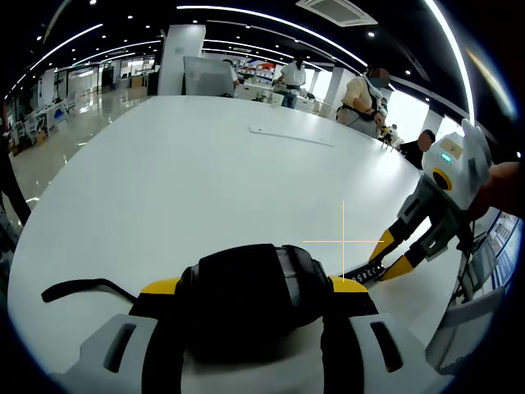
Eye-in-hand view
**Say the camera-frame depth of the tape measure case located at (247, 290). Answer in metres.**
0.069 m, roughly.

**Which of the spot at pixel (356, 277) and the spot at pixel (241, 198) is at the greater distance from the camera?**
The more distant is the spot at pixel (241, 198).

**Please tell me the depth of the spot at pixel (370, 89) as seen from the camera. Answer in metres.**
The depth is 1.016 m.

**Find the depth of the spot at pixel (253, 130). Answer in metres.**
I'd say 0.465 m.

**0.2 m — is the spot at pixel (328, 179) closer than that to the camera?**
No

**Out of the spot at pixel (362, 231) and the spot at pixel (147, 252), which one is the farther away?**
The spot at pixel (362, 231) is the farther one.

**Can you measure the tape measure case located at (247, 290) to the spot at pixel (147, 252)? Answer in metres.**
Around 0.130 m.

